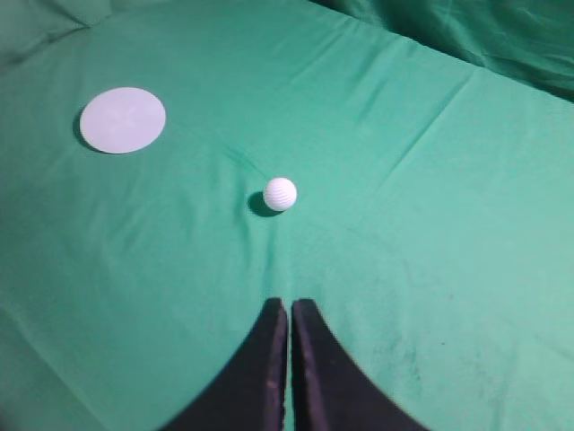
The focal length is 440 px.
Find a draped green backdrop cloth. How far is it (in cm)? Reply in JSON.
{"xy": [427, 233], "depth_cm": 52.7}
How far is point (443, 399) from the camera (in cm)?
41.8
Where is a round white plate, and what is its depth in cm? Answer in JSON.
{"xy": [122, 120], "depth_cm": 66.1}
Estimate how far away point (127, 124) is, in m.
0.66
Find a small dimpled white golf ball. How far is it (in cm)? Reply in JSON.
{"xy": [280, 193], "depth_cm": 52.7}
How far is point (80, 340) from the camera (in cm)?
47.6
